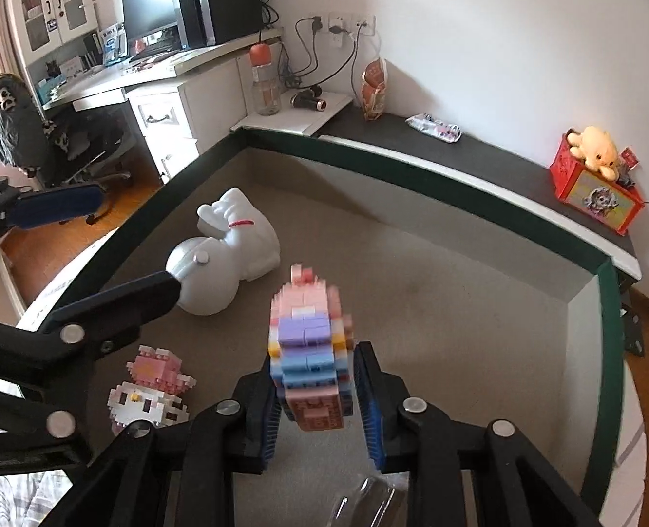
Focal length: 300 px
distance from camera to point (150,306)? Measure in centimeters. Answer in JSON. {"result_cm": 9.2}
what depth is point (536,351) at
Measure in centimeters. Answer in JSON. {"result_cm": 14.8}
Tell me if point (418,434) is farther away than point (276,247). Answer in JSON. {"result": false}
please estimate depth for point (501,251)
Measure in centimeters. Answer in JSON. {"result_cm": 17.2}
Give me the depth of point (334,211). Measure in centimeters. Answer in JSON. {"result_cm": 22.0}
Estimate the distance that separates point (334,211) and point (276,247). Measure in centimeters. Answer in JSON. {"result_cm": 6.5}
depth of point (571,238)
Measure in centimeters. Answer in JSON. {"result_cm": 13.7}
